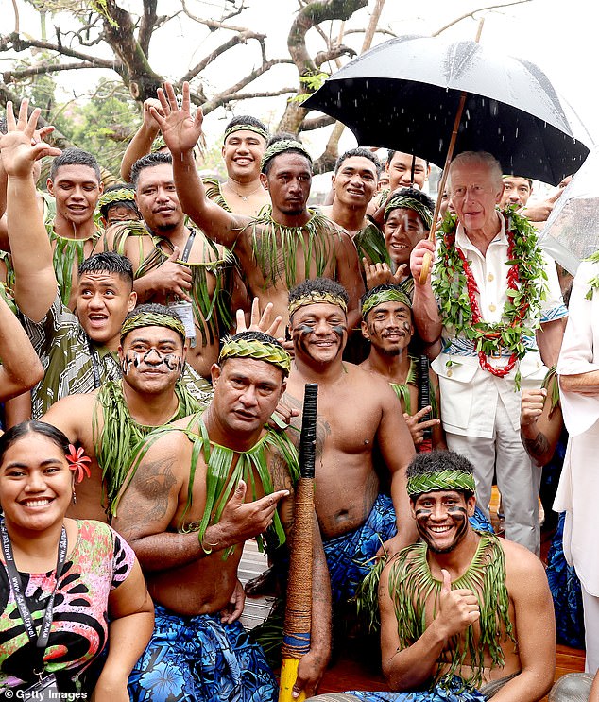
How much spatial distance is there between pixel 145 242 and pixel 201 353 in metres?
0.63

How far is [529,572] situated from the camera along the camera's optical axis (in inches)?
126

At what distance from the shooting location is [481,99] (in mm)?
4375

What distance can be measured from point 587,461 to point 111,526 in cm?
188

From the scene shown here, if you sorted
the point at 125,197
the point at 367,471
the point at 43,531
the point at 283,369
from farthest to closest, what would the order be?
the point at 125,197 → the point at 367,471 → the point at 283,369 → the point at 43,531

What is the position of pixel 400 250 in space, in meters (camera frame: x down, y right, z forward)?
(-0.54, 0.54, 4.88)

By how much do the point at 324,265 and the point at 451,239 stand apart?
0.67 metres

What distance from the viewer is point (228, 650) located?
3.35 metres

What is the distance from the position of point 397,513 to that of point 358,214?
183cm

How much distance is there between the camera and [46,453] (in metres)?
2.80

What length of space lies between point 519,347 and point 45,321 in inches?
86.5

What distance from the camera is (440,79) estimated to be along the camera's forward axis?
3756 millimetres

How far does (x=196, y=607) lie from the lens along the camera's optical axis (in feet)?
11.1

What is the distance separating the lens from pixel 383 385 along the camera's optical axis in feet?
13.9

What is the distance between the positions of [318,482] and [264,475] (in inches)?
21.3

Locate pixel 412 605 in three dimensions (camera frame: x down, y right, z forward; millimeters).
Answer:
(912, 405, 3236)

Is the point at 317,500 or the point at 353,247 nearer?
the point at 317,500

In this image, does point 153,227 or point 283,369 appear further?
point 153,227

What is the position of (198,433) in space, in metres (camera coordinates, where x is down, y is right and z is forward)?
(0.32, -0.39, 3.47)

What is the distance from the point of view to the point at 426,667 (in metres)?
3.10

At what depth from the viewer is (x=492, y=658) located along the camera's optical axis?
10.3 ft

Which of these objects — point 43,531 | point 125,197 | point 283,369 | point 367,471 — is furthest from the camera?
point 125,197

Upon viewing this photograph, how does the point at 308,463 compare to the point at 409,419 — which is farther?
the point at 409,419
